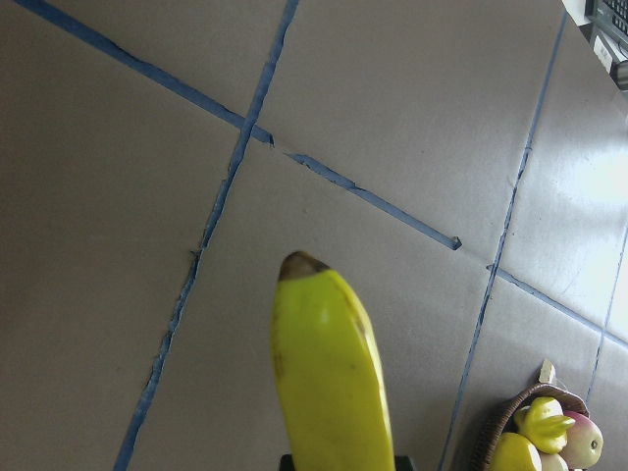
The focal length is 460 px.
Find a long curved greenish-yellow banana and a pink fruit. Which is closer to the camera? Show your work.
Long curved greenish-yellow banana: pixel (326, 357), depth ≈ 13.4 cm
Pink fruit: pixel (581, 451), depth ≈ 63.4 cm
Compare the depths: 13.4 < 63.4
Answer: long curved greenish-yellow banana
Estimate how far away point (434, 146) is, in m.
0.508
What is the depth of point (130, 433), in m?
0.331
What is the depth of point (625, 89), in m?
0.858
